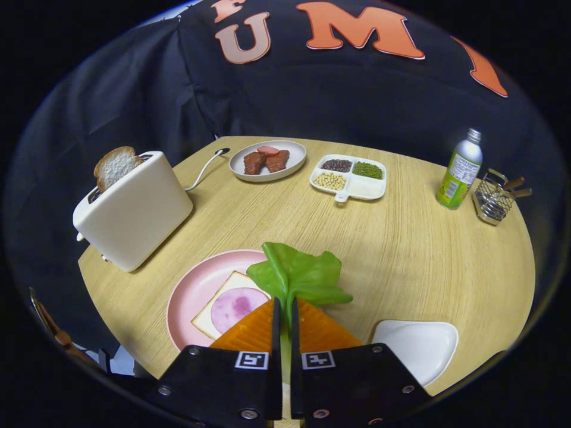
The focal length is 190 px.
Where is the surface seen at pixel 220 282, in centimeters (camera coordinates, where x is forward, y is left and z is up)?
(24.0, 8.8, -10.6)

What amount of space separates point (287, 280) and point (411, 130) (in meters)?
0.628

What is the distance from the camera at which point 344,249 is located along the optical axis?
280mm

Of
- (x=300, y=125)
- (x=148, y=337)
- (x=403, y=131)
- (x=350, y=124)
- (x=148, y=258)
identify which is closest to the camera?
(x=148, y=337)

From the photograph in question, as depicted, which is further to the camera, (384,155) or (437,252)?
(384,155)

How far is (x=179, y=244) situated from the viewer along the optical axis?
12.76 inches

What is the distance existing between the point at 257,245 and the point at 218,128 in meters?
0.955

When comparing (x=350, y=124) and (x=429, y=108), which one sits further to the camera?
(x=350, y=124)

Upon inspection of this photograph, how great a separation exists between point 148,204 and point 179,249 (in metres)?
0.110

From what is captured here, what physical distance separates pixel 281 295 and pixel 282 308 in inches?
0.52

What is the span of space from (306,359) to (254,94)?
3.122 ft

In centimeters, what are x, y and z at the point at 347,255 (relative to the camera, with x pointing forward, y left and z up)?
(27.0, -9.0, -7.0)

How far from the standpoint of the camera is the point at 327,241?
0.297m

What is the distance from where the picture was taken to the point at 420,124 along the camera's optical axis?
0.433 meters

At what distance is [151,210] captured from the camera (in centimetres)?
28.5

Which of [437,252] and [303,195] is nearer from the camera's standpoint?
[437,252]

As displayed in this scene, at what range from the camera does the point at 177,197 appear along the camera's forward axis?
1.087 ft

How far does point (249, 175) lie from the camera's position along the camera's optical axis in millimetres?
422

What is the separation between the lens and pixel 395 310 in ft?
0.634

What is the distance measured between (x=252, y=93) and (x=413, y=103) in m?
0.655

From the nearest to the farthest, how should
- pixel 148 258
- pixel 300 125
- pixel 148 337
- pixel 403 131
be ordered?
pixel 148 337 < pixel 148 258 < pixel 403 131 < pixel 300 125

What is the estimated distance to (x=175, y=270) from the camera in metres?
0.279

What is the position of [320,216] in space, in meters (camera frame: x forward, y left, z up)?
(0.340, -0.061, -0.005)
